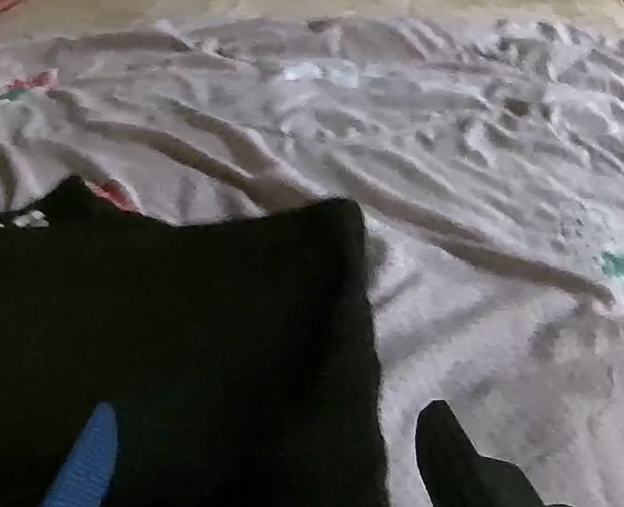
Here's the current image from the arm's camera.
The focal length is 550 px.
Which sits further from the lens, the spot at pixel x=482, y=444 or the spot at pixel x=331, y=221?
the spot at pixel x=331, y=221
Find the distance between the spot at pixel x=443, y=167 and the camera. In mm, please.
321 mm
how far is the spot at pixel x=482, y=444 from the spot at pixel x=331, y=443 in real life
In mm, please.
64 mm
From this vantage point, how far off is the spot at pixel x=331, y=443, in mm?
158 mm
The spot at pixel x=240, y=301 vs the spot at pixel x=592, y=19, which is nearer the lens?
the spot at pixel x=240, y=301
Judge whether the spot at pixel x=221, y=236 lies more than 100 mm away from the camera. Yes or no?
yes
